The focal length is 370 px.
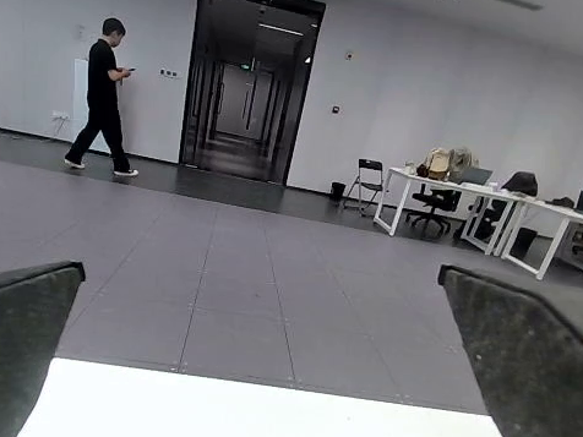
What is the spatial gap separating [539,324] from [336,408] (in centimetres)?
37.4

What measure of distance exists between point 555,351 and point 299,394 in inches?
14.84

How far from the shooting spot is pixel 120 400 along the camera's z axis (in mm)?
329

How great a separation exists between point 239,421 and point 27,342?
320 millimetres

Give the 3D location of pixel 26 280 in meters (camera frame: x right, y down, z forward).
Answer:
(-0.054, 0.013, 0.071)

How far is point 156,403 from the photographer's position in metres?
0.337

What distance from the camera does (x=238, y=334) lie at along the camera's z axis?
1.863 m

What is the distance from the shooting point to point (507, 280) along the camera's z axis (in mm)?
77

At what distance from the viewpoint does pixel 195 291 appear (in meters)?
2.175

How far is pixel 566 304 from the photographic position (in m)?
0.067

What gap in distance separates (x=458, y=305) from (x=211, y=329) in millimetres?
1901

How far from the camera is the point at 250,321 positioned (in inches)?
79.52

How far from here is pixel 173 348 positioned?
163.9 centimetres

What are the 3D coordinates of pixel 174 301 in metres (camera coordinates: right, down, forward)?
(-0.662, 0.471, 2.029)

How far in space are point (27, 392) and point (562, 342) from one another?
3.88 inches

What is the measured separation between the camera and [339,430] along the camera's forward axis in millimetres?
362

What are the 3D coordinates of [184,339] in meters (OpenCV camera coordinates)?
(-0.517, 0.585, 1.719)
